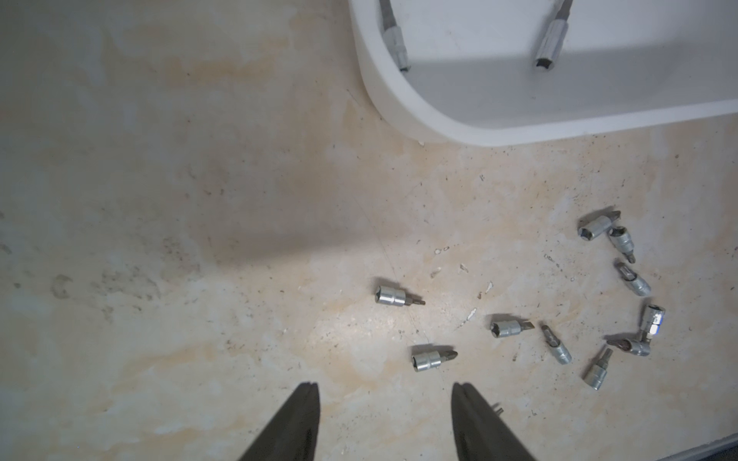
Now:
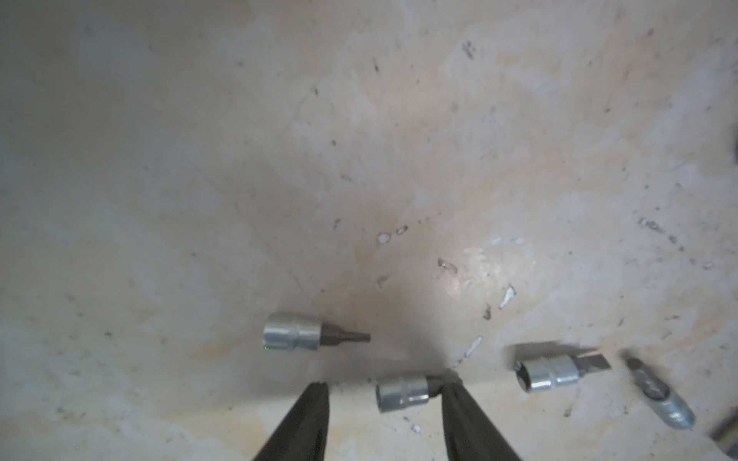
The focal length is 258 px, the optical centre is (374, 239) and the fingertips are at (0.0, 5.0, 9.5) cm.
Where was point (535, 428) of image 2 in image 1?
[498, 368]
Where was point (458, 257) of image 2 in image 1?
[469, 265]
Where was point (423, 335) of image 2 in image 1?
[448, 305]
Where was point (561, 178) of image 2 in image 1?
[513, 233]
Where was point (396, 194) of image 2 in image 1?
[446, 231]
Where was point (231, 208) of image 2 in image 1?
[371, 228]
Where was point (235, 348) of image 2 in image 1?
[350, 305]
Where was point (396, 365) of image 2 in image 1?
[433, 322]
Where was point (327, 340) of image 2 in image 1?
[408, 300]
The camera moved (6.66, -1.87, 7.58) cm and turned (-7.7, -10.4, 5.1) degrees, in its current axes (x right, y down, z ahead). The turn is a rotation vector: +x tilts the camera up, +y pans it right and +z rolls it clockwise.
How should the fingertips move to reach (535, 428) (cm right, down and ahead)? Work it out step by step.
In image 1: (498, 368)
Lens distortion: small
Corrected for the turn = (498, 368) rotated by (7.7, 10.4, -5.1) degrees = (563, 325)
Parallax in y = 325 - 428 = -103 px
Pixels from centre = 325 - 239 = 86 px
Depth = (focal length * move down - pixels from centre * move ahead) / parallax = (258 * (-1.87) - 86 * 7.58) / (-103) = (-482.46 - 651.88) / (-103) = -1134.34 / (-103) = 11.0 cm
Right of the camera ≈ 6.8 cm
Down from the camera ≈ 7.6 cm
Offset = (right, down, depth) - fingertips = (6.8, 7.6, 11.0) - (0.0, 5.0, 9.5) = (6.8, 2.6, 1.5) cm
Between the fingers? no
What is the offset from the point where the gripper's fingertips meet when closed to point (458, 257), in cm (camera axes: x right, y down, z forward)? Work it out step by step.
In image 1: (469, 265)
Lens distortion: small
Corrected for the turn = (469, 265) rotated by (7.7, 10.4, -5.1) degrees = (527, 219)
Parallax in x = 527 - 458 = 69 px
Pixels from centre = 527 - 374 = 153 px
Depth = (focal length * move right - pixels from centre * move ahead) / parallax = (258 * 6.66 - 153 * 7.58) / 69 = (1718.28 - 1159.74) / 69 = 558.54 / 69 = 8.1 cm
Right of the camera = (x - centre x) * depth / focal length = (458 - 374) * 8.1 / 258 = 2.6 cm
Down from the camera = (y - centre y) * depth / focal length = (257 - 239) * 8.1 / 258 = 0.6 cm
Offset = (right, down, depth) - fingertips = (2.6, 0.6, 8.1) - (0.0, 5.0, 9.5) = (2.6, -4.4, -1.4) cm
Between the fingers? no
